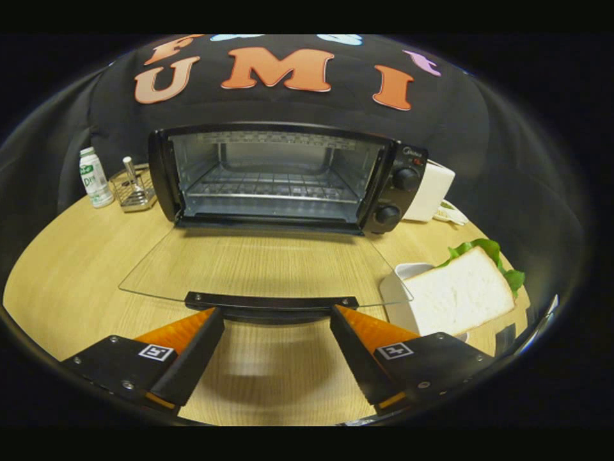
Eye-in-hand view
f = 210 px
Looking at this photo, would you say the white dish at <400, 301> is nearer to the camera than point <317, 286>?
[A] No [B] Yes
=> B
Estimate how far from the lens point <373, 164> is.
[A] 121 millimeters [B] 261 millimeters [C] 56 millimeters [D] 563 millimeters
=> B
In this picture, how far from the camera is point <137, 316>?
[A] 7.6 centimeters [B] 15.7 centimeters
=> B
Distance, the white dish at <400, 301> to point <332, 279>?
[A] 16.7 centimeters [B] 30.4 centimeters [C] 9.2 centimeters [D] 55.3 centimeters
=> C
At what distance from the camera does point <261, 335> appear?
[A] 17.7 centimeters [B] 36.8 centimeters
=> A
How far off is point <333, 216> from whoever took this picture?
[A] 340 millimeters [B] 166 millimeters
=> A
